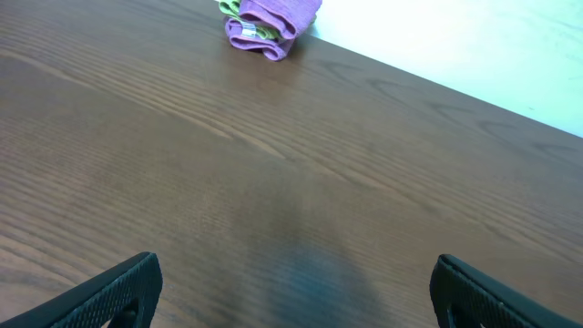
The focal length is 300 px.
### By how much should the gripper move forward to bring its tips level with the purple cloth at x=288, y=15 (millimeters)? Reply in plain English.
Along where the gripper points, the separation between its tips and the purple cloth at x=288, y=15 is 389 millimeters.

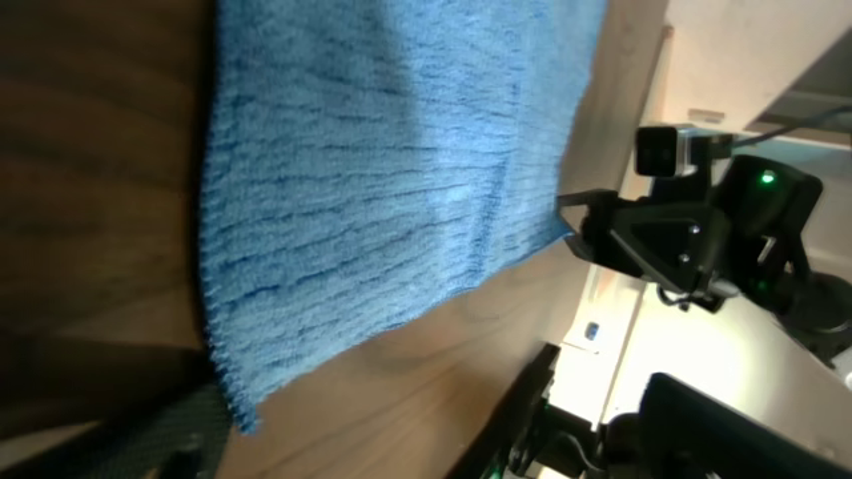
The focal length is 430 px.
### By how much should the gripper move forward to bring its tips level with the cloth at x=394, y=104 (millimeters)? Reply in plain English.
Along where the gripper points, the separation between its tips and the cloth at x=394, y=104 is 58 millimeters.

